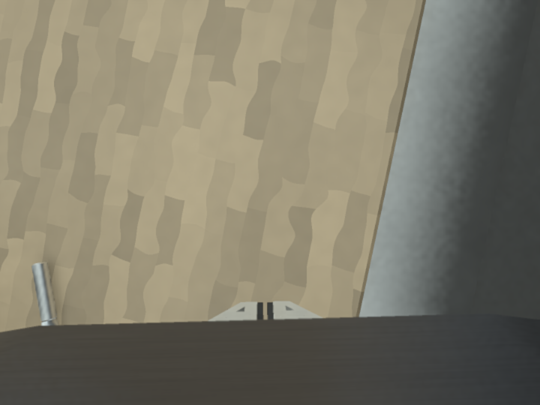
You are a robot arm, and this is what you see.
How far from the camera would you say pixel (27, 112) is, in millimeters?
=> About 255 millimeters.
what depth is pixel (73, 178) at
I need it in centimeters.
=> About 24.6 centimeters.
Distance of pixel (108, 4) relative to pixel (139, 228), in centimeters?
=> About 15.2 centimeters.
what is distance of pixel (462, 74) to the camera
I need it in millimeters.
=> About 886 millimeters.
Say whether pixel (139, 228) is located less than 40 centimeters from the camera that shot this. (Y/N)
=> Y.
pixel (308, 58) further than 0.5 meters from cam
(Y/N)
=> N.
